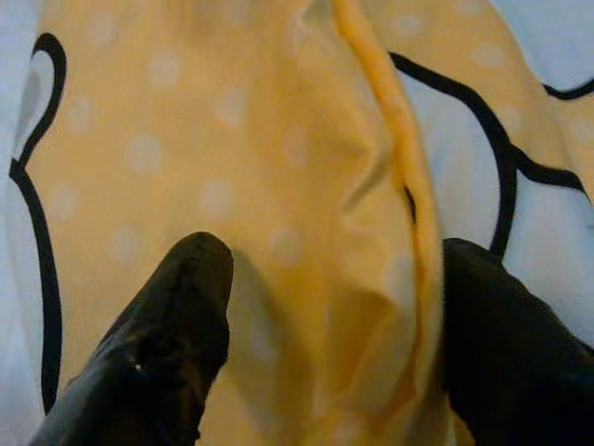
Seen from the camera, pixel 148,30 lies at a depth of 12cm.
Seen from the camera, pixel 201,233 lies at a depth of 10cm.
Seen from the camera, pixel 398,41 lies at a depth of 12cm.
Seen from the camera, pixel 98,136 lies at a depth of 13cm.
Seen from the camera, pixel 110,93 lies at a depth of 13cm.
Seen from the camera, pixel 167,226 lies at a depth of 12cm.
